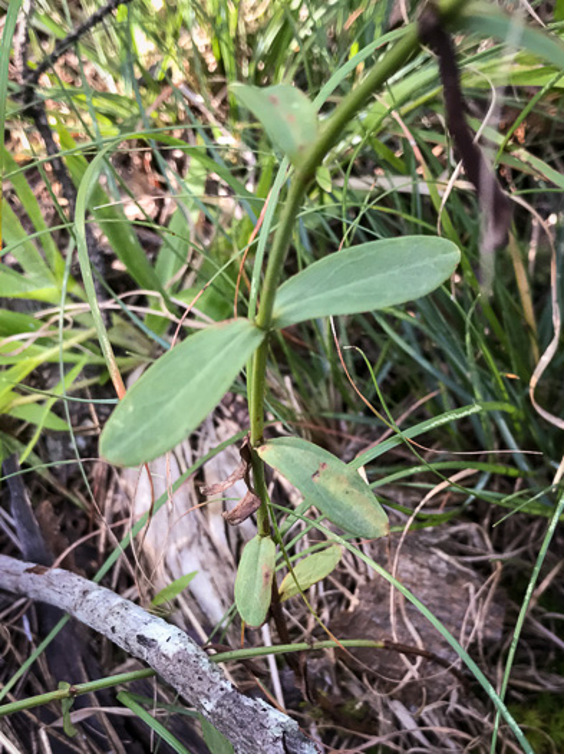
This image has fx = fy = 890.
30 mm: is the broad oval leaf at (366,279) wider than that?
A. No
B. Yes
A
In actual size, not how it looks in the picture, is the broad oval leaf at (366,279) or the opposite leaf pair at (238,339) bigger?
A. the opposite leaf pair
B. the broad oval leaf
A
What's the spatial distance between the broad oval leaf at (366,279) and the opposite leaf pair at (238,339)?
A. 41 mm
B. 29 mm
B
